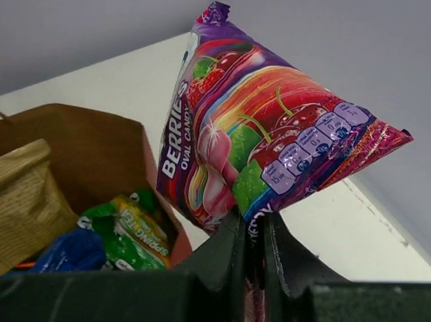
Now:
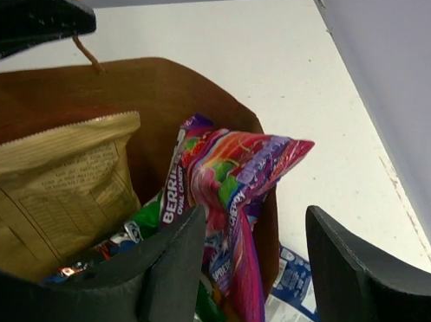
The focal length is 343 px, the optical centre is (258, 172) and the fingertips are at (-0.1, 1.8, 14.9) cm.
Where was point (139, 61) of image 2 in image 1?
[39, 108]
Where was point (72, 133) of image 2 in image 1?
out of view
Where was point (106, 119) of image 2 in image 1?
[20, 149]
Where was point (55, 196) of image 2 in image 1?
[2, 222]
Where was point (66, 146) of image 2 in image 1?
out of view
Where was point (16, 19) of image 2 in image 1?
out of view
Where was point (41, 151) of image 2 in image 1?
out of view
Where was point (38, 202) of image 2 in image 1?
out of view
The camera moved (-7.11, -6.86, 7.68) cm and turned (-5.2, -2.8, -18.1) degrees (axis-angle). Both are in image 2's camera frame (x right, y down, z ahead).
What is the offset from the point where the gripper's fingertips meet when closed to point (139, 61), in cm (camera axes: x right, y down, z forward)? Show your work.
Same point in image 1: (39, 108)
Lens distortion: small
With the camera's turn undone = (39, 108) rotated by (5.2, 2.8, 18.1) degrees = (91, 15)
Parallax in x = 91 - 139 = -48 px
Pixels from centre = 91 - 258 = -167 px
Depth = (focal length · move right - pixels from centre · move ahead) / parallax = (343 · (-7.11) - (-167) · 7.68) / (-48) = (-2438.73 - (-1282.56)) / (-48) = -1156.17 / (-48) = 24.1 cm
Right of the camera ≈ -8.5 cm
Down from the camera ≈ -8.0 cm
Offset = (right, down, depth) - fingertips = (-8.5, -8.0, 24.1) - (-0.1, 1.8, 14.9) = (-8.4, -9.8, 9.2) cm
Would the fingertips close on that exact spot? no
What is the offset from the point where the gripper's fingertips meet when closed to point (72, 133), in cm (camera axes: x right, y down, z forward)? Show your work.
Same point in image 1: out of view, so can't triangulate
Estimated depth ≈ 19.5 cm
Right of the camera = (x - centre x) · depth / focal length = (72 - 258) · 19.5 / 343 = -10.6 cm
Down from the camera = (y - centre y) · depth / focal length = (133 - 172) · 19.5 / 343 = -2.2 cm
Offset = (right, down, depth) - fingertips = (-10.6, -2.2, 19.5) - (-0.1, 1.8, 14.9) = (-10.5, -4.0, 4.6) cm
Would the fingertips close on that exact spot? no
